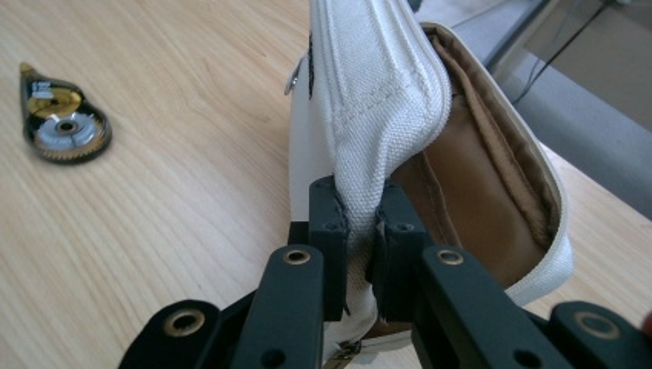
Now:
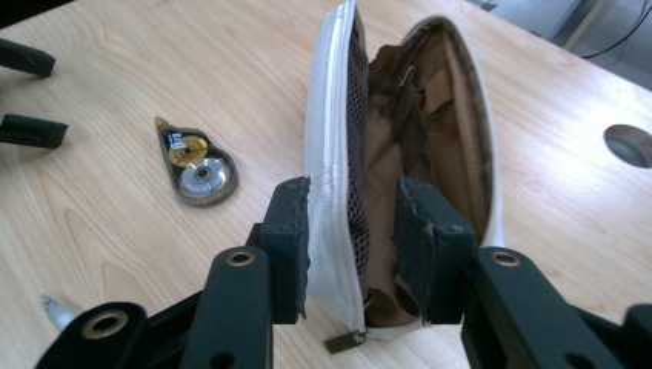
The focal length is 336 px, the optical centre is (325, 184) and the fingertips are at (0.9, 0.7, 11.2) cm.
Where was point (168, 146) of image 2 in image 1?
[29, 94]
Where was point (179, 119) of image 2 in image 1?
[54, 71]
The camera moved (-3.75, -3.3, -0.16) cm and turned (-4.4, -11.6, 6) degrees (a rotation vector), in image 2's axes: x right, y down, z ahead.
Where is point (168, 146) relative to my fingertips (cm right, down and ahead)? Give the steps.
Same point in image 1: (29, 94)
Lens distortion: small
Without the rotation = (29, 94) rotated by (4.4, 11.6, -6) degrees = (121, 105)
Disparity in x = 121 - 168 = -47 px
Pixels from centre = 121 - 325 = -204 px
Depth = (focal length * move right - pixels from centre * move ahead) / disparity = (336 * (-3.75) - (-204) * (-0.16)) / (-47) = (-1260 - 32.64) / (-47) = -1292.64 / (-47) = 27.5 cm
Right of the camera = (x - centre x) * depth / focal length = (168 - 325) * 27.5 / 336 = -12.8 cm
Down from the camera = (y - centre y) * depth / focal length = (146 - 184) * 27.5 / 336 = -3.1 cm
Offset = (right, down, depth) - fingertips = (-12.8, -3.1, 27.5) - (0.9, 0.7, 11.2) = (-13.7, -3.8, 16.3) cm
Would closing now pinch that exact spot? no
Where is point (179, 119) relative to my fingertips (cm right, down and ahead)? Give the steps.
Same point in image 1: (54, 71)
Lens distortion: small
Without the rotation = (54, 71) rotated by (4.4, 11.6, -6) degrees = (137, 81)
Disparity in x = 137 - 179 = -42 px
Pixels from centre = 137 - 325 = -188 px
Depth = (focal length * move right - pixels from centre * move ahead) / disparity = (336 * (-3.75) - (-188) * (-0.16)) / (-42) = (-1260 - 30.08) / (-42) = -1290.08 / (-42) = 30.7 cm
Right of the camera = (x - centre x) * depth / focal length = (179 - 325) * 30.7 / 336 = -13.3 cm
Down from the camera = (y - centre y) * depth / focal length = (119 - 184) * 30.7 / 336 = -5.9 cm
Offset = (right, down, depth) - fingertips = (-13.3, -5.9, 30.7) - (0.9, 0.7, 11.2) = (-14.2, -6.6, 19.5) cm
Would closing now pinch that exact spot? no
